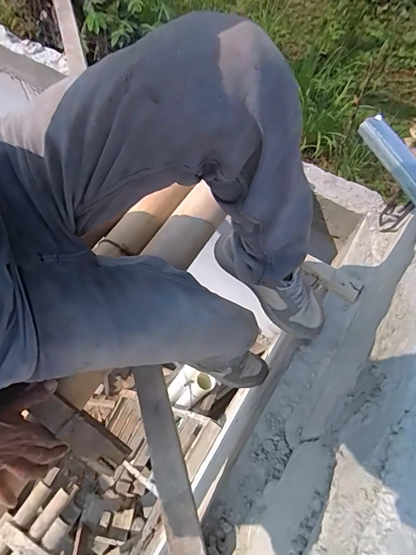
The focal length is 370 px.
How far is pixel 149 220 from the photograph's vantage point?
690 mm

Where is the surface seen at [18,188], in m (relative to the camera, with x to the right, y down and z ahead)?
(-0.213, -0.100, 0.407)

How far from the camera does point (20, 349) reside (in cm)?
43.9

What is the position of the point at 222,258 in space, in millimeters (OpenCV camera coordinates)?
(27, -36, 680)

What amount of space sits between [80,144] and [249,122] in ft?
0.527

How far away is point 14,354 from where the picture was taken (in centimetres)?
43.8

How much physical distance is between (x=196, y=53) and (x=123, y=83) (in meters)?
0.062

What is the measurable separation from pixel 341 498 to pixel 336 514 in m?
0.016

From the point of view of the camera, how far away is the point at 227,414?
2.022 metres

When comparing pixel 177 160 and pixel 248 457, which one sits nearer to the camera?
pixel 177 160

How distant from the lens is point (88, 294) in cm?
46.7

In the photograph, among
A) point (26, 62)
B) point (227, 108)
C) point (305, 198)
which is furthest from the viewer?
point (26, 62)

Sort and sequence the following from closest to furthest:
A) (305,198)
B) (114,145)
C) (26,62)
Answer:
(114,145) → (305,198) → (26,62)

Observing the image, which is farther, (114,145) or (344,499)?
(344,499)

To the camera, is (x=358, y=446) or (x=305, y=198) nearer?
(x=358, y=446)

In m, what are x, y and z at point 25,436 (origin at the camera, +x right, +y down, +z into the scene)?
(-0.247, 0.215, 0.501)

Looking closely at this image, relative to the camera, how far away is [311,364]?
2.392ft

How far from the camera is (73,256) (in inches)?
17.86

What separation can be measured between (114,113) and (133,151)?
36 millimetres

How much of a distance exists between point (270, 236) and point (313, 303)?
267mm

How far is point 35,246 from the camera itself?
0.418 metres

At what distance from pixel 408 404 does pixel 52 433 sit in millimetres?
460

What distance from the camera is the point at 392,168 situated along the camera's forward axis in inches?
24.53
